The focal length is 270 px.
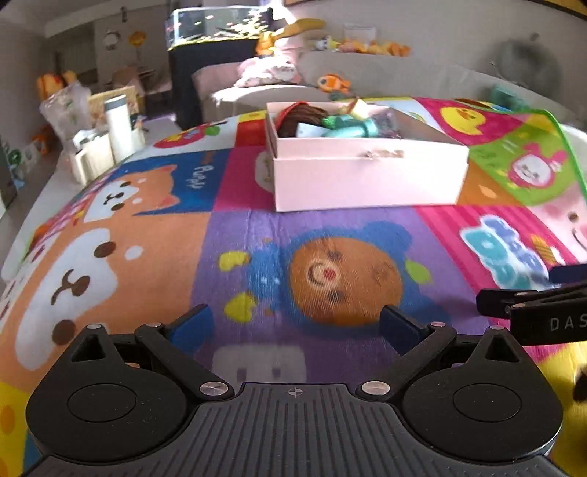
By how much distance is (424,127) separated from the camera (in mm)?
291

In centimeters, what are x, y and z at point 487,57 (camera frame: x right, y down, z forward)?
(92.7, -88.6, 83.8)

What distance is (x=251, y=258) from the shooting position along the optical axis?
0.648ft

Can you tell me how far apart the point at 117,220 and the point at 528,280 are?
390 millimetres

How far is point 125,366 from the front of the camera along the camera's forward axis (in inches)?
2.41

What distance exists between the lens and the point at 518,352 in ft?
0.199

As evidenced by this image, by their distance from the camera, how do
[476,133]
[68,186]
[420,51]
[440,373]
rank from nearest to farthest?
[440,373]
[476,133]
[68,186]
[420,51]

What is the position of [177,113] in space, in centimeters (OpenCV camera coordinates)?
(-109.1, -119.6, 220.3)

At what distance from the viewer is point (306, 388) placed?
0.201 feet

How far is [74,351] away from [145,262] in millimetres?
133

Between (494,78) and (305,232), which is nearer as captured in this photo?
(305,232)

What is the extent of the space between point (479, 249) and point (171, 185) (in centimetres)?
32.9

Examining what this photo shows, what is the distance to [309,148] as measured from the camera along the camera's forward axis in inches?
8.32

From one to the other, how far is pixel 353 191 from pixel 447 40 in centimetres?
145.1

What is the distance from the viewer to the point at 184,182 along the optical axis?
300mm

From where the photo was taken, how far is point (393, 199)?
0.251 meters

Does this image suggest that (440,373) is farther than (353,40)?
No

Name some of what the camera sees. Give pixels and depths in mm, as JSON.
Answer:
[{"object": "colourful play mat", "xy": [257, 228], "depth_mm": 227}, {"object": "sofa", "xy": [367, 73], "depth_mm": 1293}, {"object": "teal toy", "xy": [352, 128], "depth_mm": 240}, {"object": "pink box", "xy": [367, 176], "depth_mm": 232}, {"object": "white bottle", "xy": [119, 127], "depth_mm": 560}]
